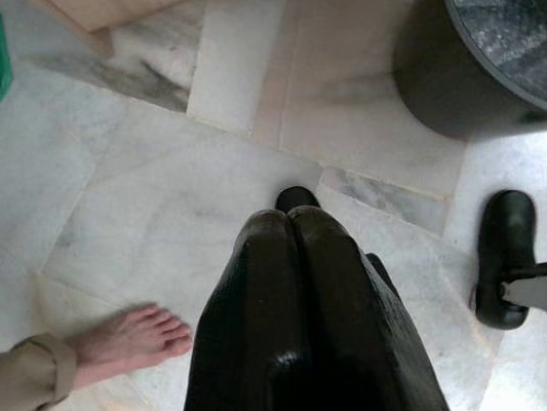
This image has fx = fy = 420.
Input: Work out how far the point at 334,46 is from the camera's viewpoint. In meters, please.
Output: Approximately 0.648 m.
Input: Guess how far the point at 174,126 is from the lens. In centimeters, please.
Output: Approximately 66.4 cm.
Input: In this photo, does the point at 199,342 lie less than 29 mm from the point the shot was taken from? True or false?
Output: False.
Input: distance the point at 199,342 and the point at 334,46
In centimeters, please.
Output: Approximately 65.1 cm.
